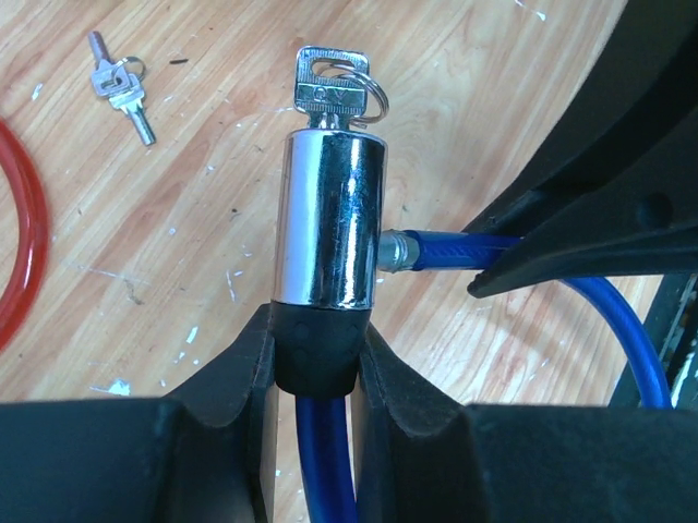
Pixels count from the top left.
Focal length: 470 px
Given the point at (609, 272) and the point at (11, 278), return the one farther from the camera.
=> point at (11, 278)
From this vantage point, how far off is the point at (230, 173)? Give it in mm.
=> 250
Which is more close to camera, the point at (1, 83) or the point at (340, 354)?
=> point at (340, 354)
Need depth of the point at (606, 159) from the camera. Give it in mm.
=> 118
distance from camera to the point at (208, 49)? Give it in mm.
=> 263
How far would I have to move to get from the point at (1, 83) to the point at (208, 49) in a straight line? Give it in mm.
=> 109
